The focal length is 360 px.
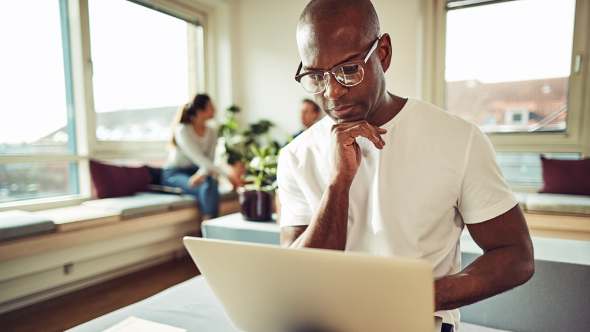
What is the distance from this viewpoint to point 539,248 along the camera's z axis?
126 centimetres

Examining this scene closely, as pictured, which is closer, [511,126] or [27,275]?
[27,275]

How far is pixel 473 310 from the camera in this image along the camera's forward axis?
115 cm

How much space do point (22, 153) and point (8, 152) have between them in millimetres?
86

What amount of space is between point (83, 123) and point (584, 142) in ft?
15.0

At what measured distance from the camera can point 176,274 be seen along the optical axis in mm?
3025

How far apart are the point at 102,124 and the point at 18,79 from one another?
29.2 inches

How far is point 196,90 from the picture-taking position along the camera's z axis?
4680 mm

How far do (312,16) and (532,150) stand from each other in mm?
3503

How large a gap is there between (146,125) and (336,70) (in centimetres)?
351

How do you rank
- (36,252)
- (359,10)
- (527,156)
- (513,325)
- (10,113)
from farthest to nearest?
(527,156) > (10,113) > (36,252) > (513,325) > (359,10)

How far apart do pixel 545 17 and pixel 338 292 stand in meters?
4.04

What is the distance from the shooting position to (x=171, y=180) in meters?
3.50

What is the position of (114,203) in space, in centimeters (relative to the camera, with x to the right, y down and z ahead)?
(-147, 31, 293)

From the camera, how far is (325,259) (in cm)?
47

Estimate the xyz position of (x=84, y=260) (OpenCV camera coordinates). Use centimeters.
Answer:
(-163, 74, 279)

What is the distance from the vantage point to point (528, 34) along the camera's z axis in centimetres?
350

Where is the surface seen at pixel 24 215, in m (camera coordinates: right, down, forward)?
(-1.79, 0.33, 2.38)

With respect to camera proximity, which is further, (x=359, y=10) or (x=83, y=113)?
(x=83, y=113)

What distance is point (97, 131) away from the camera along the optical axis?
335 cm

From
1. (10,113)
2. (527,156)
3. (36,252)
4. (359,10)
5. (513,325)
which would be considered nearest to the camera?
(359,10)

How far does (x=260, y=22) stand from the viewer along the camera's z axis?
15.4ft

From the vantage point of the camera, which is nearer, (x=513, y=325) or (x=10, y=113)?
(x=513, y=325)
